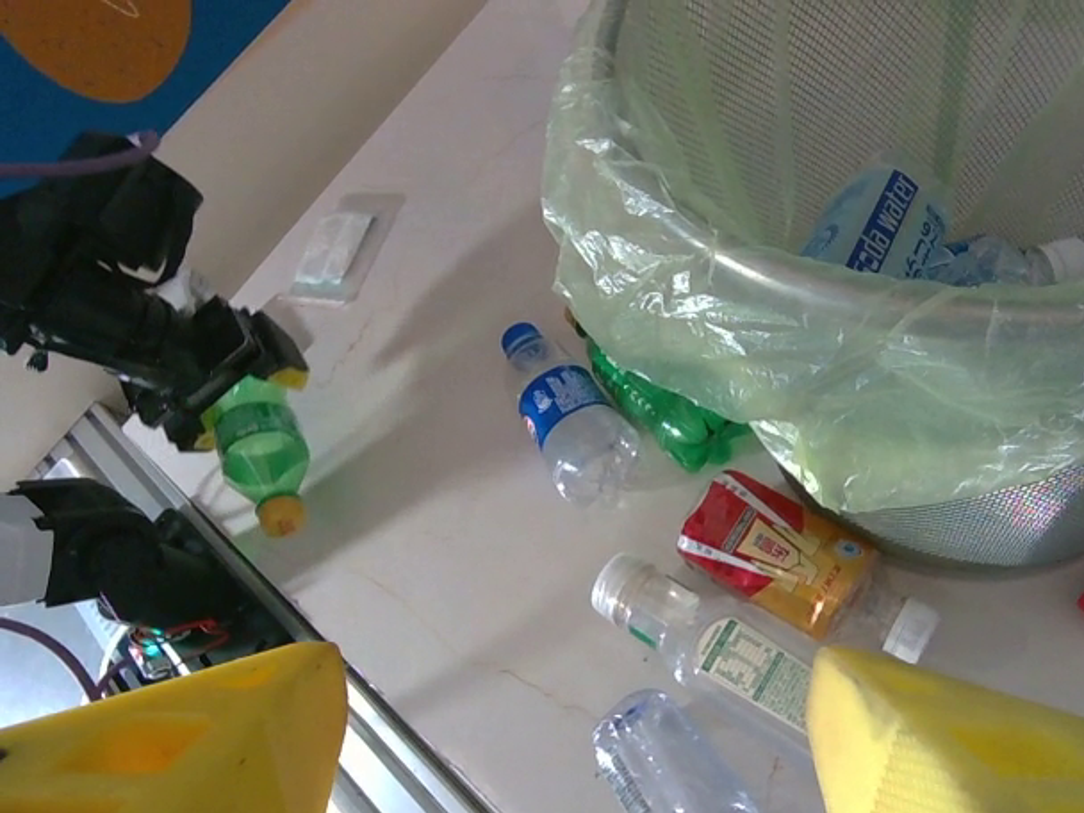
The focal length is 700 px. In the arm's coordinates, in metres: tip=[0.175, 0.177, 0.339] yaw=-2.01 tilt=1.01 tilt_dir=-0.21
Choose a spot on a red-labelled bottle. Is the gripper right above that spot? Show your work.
Red-labelled bottle: at (776, 551)
Spot straight below the gripper: (784, 778)
Error right in the picture ≈ 0.015 m
Error up in the picture ≈ 0.103 m
Picture right, in the arm's axes = (cos(yaw), sin(yaw)) = (cos(-2.01), sin(-2.01)) = (-0.425, -0.905)
Picture up, in the arm's axes = (-sin(yaw), cos(yaw)) = (0.905, -0.425)
Move = error right · picture right + error up · picture up = 0.015 · (-0.425, -0.905) + 0.103 · (0.905, -0.425) = (0.087, -0.057) m
New position = tip + move = (0.175, 0.177) + (0.087, -0.057) = (0.262, 0.120) m
Length of the move = √(0.087² + (-0.057)²) = 0.104 m
Lined up (within 0.02 m)? 0.104 ≥ 0.02, so no
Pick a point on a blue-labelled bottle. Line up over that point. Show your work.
Blue-labelled bottle: at (571, 419)
Spot straight below the gripper: (784, 778)
Error right in the picture ≈ -0.099 m
Error up in the picture ≈ 0.203 m
Picture right, in the arm's axes = (cos(yaw), sin(yaw)) = (cos(-2.01), sin(-2.01)) = (-0.425, -0.905)
Picture up, in the arm's axes = (-sin(yaw), cos(yaw)) = (0.905, -0.425)
Move = error right · picture right + error up · picture up = -0.099 · (-0.425, -0.905) + 0.203 · (0.905, -0.425) = (0.226, 0.003) m
New position = tip + move = (0.175, 0.177) + (0.226, 0.003) = (0.401, 0.180) m
Length of the move = √(0.226² + 0.003²) = 0.226 m
Lined up already (within 0.02 m)? 0.226 ≥ 0.02, so no
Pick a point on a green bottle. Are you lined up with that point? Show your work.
Green bottle: at (669, 416)
Spot straight below the gripper: (784, 778)
Error right in the picture ≈ -0.038 m
Error up in the picture ≈ 0.198 m
Picture right, in the arm's axes = (cos(yaw), sin(yaw)) = (cos(-2.01), sin(-2.01)) = (-0.425, -0.905)
Picture up, in the arm's axes = (-sin(yaw), cos(yaw)) = (0.905, -0.425)
Move = error right · picture right + error up · picture up = -0.038 · (-0.425, -0.905) + 0.198 · (0.905, -0.425) = (0.195, -0.050) m
New position = tip + move = (0.175, 0.177) + (0.195, -0.050) = (0.370, 0.127) m
Length of the move = √(0.195² + (-0.050)²) = 0.201 m
Lined up (within 0.02 m)? 0.201 ≥ 0.02, so no
